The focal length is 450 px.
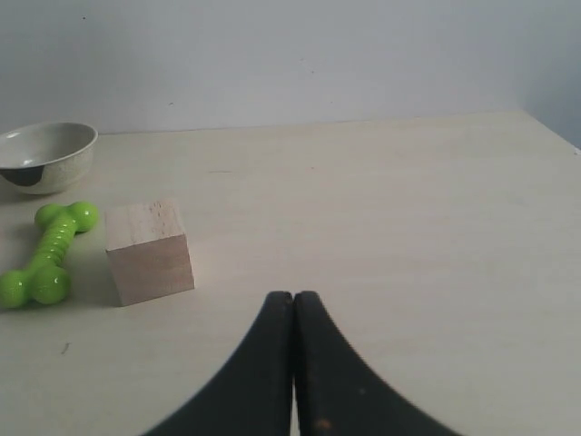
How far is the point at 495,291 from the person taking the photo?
37.4 cm

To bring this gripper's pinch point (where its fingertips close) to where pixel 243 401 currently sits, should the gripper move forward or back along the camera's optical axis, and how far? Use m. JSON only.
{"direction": "back", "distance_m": 0.052}

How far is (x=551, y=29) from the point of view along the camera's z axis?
0.62 metres

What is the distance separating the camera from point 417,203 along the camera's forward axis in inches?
19.24

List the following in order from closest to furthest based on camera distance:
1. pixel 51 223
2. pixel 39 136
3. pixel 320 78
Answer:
1. pixel 51 223
2. pixel 39 136
3. pixel 320 78

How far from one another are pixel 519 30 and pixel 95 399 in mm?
662

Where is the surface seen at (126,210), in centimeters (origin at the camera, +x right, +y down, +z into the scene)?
(-13.8, 0.9, 38.3)

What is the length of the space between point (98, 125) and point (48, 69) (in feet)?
0.32

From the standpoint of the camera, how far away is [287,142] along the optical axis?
0.63 meters

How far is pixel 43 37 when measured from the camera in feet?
1.97

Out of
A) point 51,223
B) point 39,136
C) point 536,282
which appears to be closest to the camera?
point 536,282

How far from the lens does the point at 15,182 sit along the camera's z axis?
0.49m

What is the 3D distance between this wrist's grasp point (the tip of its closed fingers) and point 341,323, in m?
0.24

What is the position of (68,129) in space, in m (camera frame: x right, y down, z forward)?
(-0.283, -0.090, 0.580)

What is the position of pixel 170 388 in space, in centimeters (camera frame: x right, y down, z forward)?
(-8.0, 12.7, 30.3)

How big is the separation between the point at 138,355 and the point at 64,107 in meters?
0.47

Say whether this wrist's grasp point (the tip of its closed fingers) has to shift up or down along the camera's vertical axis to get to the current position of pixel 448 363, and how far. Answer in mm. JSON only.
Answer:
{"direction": "down", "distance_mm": 81}

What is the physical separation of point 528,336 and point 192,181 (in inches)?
15.05

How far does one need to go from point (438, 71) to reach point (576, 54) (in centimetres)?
19.7

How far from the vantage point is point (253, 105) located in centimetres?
66.7

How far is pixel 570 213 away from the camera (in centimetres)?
46.8

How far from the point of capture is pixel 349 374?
76 millimetres

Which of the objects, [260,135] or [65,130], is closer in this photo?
[65,130]

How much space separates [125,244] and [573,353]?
33.6 centimetres

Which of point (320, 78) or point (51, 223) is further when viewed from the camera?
point (320, 78)

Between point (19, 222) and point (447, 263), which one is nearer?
point (447, 263)

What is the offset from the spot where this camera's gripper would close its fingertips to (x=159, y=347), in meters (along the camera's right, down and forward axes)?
(-0.097, 0.075, 0.212)
